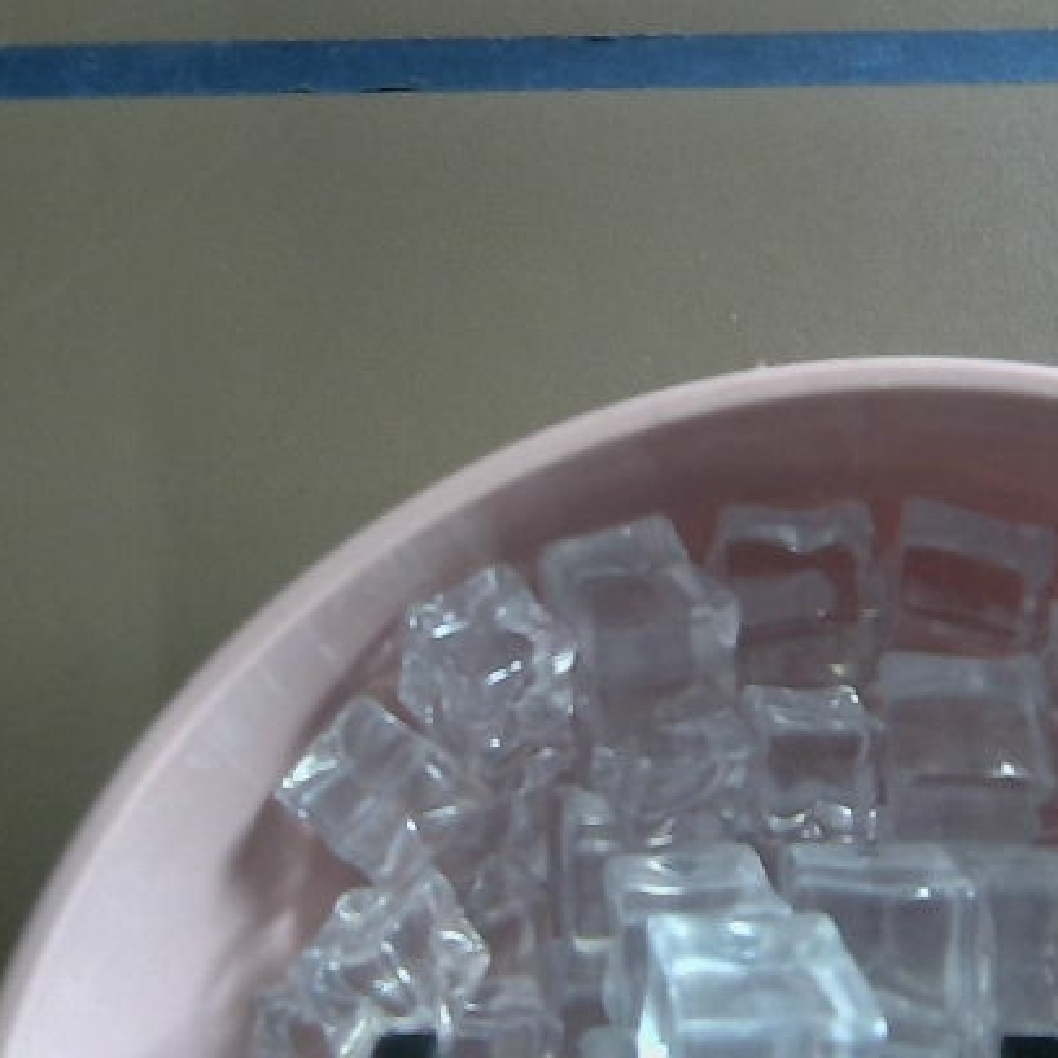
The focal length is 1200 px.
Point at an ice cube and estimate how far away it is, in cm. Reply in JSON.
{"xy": [797, 566], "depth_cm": 18.1}
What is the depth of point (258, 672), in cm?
12.9
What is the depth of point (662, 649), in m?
0.172
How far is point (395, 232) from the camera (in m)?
0.224
